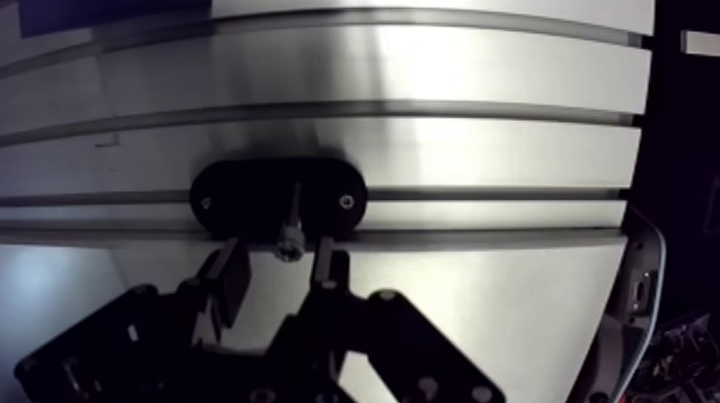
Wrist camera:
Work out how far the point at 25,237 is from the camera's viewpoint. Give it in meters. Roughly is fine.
About 0.26 meters
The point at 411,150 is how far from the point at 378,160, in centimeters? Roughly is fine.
About 2 centimeters
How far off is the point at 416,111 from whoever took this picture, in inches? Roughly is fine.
About 9 inches
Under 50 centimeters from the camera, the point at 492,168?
Yes
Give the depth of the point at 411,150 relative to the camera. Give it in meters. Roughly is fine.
About 0.23 meters
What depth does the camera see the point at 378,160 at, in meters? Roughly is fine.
About 0.24 meters
